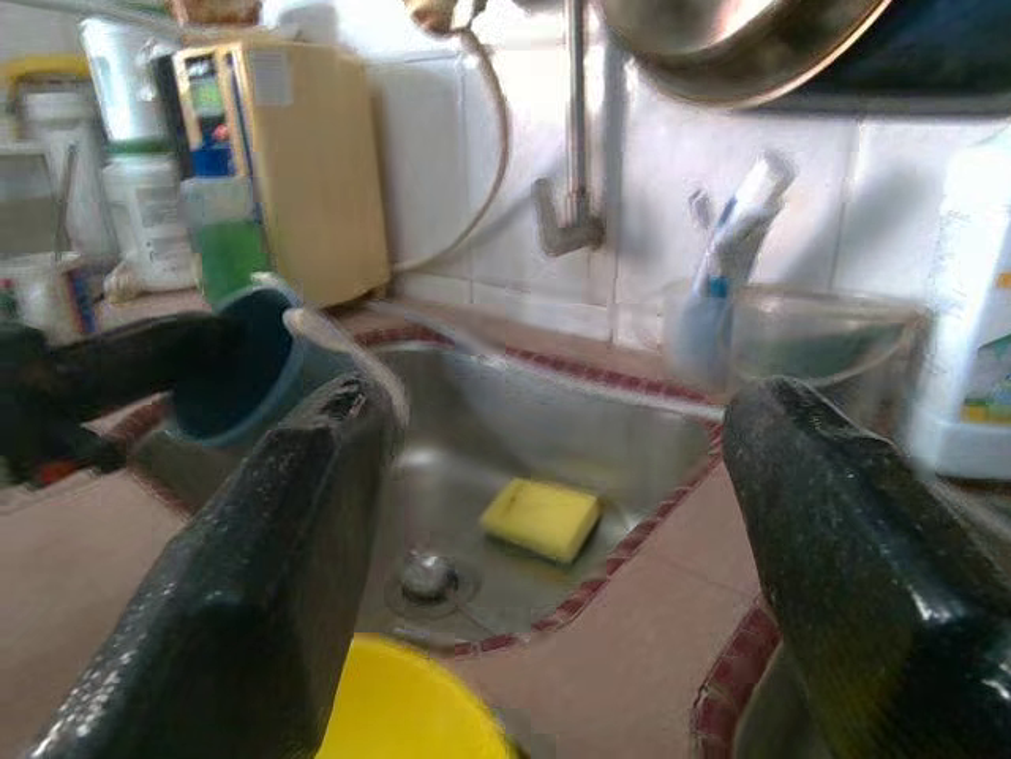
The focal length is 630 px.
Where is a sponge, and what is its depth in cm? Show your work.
Location: (541, 519)
Opposite edges: (494, 496), (591, 536)
Size in the image = √((591 - 494)² + (536 - 496)²) = 105 px
True size ≈ 10.2 cm
Depth = focal length · true size / size in the image = 630 · 10.2 / 105 = 61.2 cm
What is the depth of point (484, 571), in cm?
57.1
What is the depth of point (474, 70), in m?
0.65
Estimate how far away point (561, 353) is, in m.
0.62
